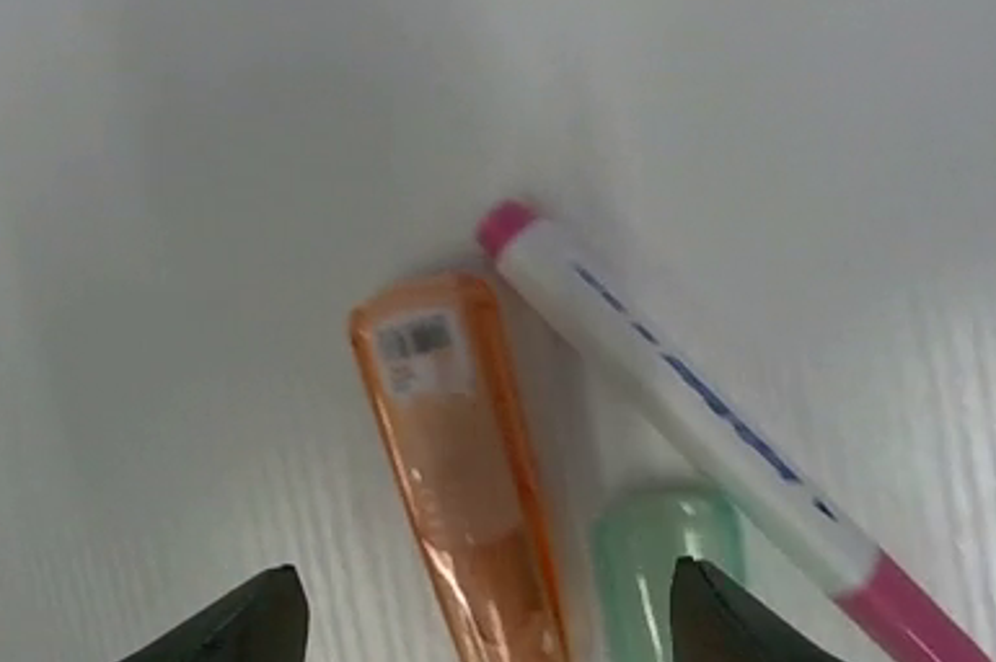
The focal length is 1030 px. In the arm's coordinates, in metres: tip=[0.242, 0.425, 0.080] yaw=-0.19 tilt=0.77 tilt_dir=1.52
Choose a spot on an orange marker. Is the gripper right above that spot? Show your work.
Orange marker: pixel (466, 490)
Going straight down, the gripper lands at: (522, 535)
Offset right in the picture: about -0.011 m
Offset up in the picture: about 0.008 m
Picture right, in the arm's axes = (cos(yaw), sin(yaw)) = (cos(-0.19), sin(-0.19)) = (0.982, -0.189)
Picture up, in the arm's axes = (-sin(yaw), cos(yaw)) = (0.189, 0.982)
Move = offset right * picture right + offset up * picture up = -0.011 * (0.982, -0.189) + 0.008 * (0.189, 0.982) = (-0.009, 0.010) m
Target = tip + move = (0.242, 0.425) + (-0.009, 0.010) = (0.233, 0.435) m
Length of the move = sqrt((-0.009)^2 + 0.010^2) = 0.013 m
Lined up (within 0.02 m)? 0.013 < 0.02, so yes
